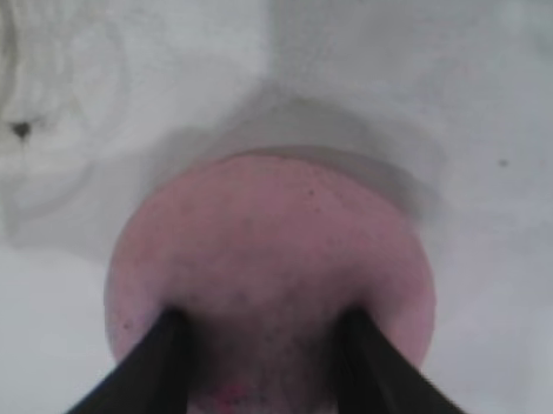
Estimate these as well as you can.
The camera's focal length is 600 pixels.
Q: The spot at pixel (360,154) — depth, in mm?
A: Somewhere near 141 mm.
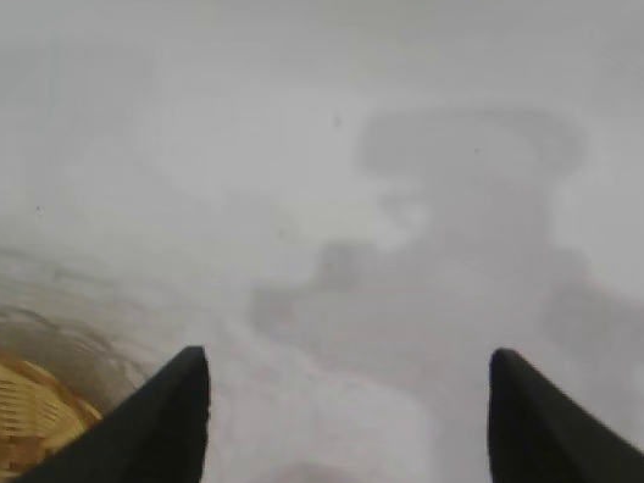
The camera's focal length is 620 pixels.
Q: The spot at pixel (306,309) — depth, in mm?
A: Somewhere near 275 mm.
